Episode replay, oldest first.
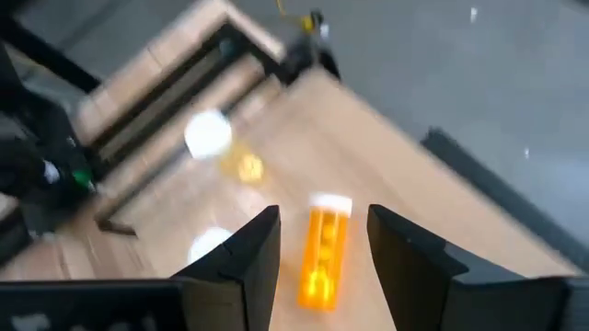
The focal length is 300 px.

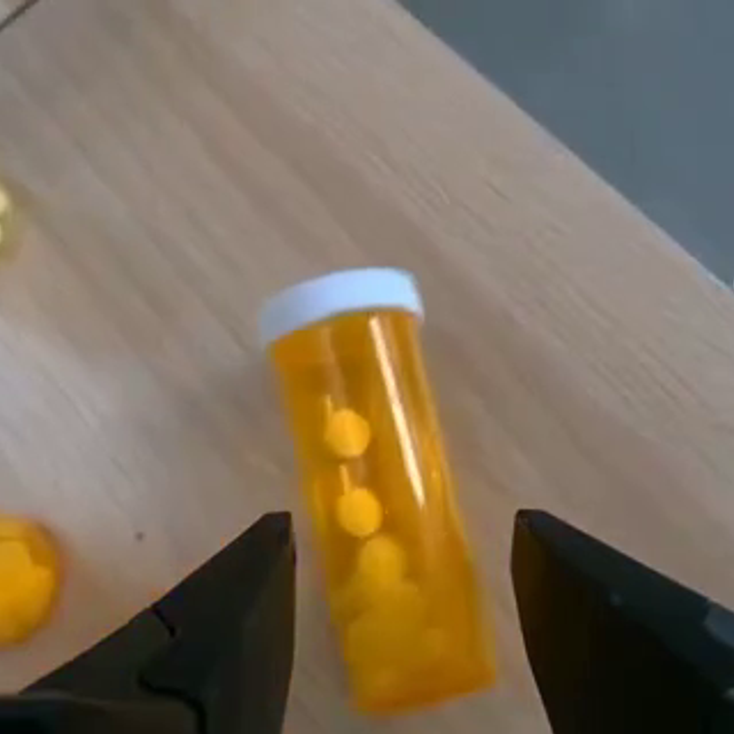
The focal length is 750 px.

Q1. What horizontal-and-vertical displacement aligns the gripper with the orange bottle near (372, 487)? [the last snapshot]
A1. In the wrist camera view, aligning the jaws with the orange bottle near (372, 487) takes a move of 0.7 cm left and 0.7 cm up.

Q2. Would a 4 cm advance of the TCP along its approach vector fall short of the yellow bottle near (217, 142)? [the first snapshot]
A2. yep

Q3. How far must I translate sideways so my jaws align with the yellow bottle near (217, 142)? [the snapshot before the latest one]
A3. To be in line with the yellow bottle near (217, 142), the fingertips should slide 5.7 cm left.

